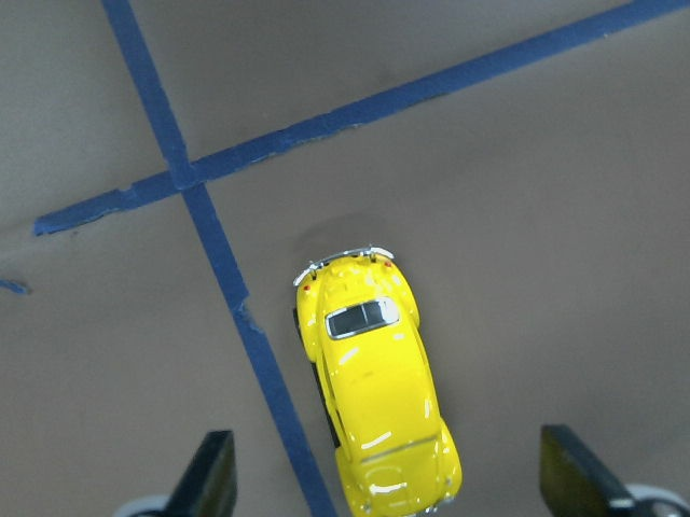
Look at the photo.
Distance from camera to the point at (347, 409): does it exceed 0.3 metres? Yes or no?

No.

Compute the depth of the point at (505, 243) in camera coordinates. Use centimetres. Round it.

Approx. 22 centimetres.

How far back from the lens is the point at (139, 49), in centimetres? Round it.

Approx. 20 centimetres.

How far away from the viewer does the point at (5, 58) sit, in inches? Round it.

Approx. 8 inches.

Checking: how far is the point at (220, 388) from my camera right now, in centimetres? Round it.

Approx. 21 centimetres.

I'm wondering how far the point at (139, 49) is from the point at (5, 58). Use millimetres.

Approx. 52 millimetres.

